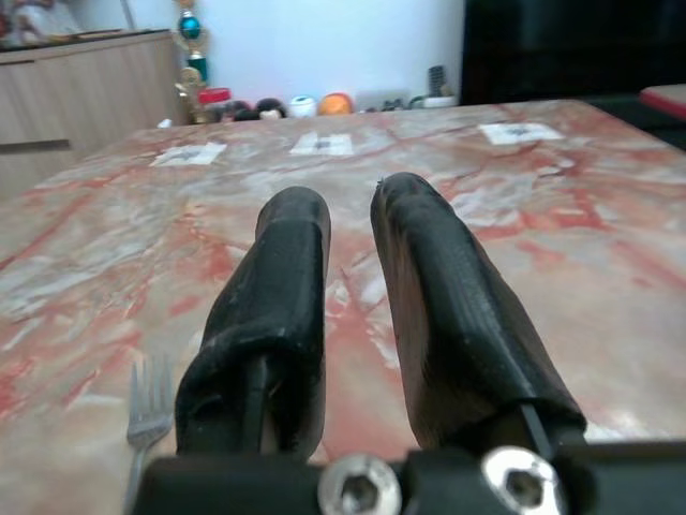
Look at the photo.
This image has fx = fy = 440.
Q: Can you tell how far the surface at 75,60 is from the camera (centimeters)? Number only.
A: 97
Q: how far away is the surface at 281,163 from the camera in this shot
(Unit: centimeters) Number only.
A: 66
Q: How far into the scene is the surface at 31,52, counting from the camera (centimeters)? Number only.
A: 86
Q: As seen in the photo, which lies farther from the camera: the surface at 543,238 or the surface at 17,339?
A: surface at 543,238
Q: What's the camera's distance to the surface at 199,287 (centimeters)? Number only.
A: 37
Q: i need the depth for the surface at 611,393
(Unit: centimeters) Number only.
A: 24
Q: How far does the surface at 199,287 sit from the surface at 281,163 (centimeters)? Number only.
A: 33
